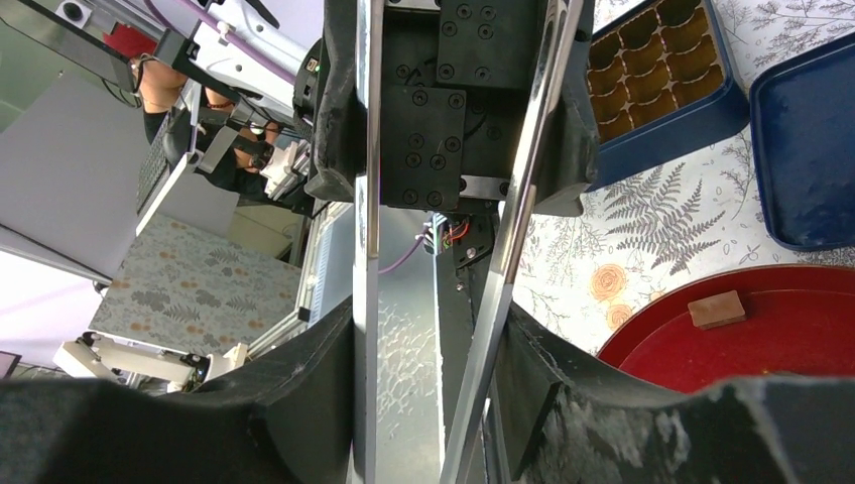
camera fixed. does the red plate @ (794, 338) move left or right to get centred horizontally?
left
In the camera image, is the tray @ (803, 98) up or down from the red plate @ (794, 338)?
up
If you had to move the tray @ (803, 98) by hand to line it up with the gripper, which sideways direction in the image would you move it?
left
